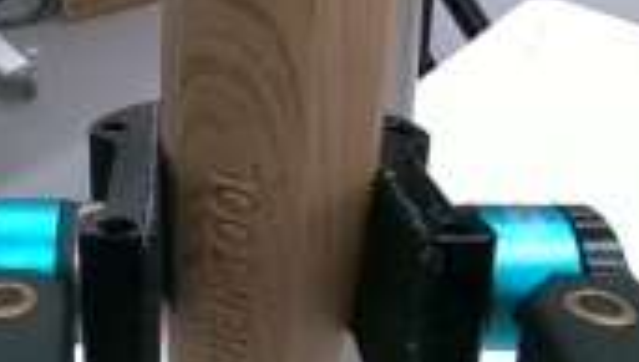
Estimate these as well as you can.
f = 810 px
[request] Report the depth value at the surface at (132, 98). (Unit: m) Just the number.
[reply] 1.70
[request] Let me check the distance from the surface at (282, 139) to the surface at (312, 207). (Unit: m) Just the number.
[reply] 0.01
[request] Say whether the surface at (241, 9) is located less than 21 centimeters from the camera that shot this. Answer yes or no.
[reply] Yes
